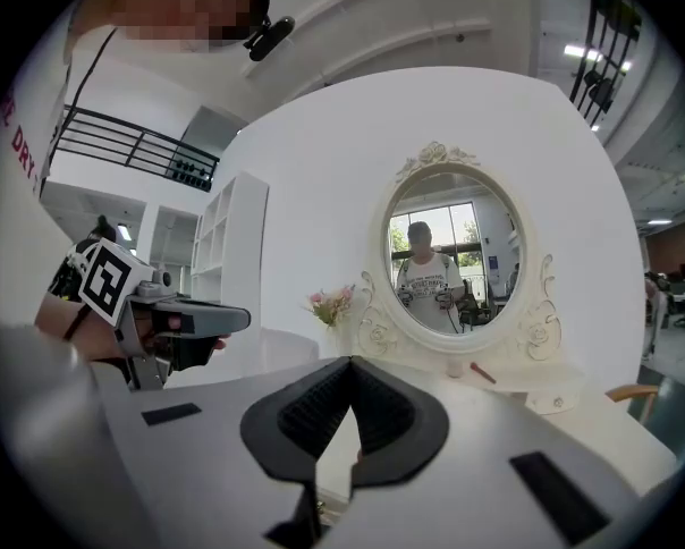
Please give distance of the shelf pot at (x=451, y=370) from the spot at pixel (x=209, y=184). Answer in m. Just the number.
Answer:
4.07
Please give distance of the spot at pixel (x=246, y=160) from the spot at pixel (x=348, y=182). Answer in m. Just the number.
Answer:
1.68
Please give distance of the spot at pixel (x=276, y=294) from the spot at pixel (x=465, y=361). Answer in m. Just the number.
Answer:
0.95
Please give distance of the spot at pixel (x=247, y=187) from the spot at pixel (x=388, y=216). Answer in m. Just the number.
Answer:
1.01
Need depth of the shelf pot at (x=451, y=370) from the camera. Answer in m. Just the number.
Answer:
0.38
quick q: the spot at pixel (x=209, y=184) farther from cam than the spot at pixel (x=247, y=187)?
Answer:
yes
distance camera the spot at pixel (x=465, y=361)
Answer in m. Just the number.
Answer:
0.41
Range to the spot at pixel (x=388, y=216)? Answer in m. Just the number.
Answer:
0.61
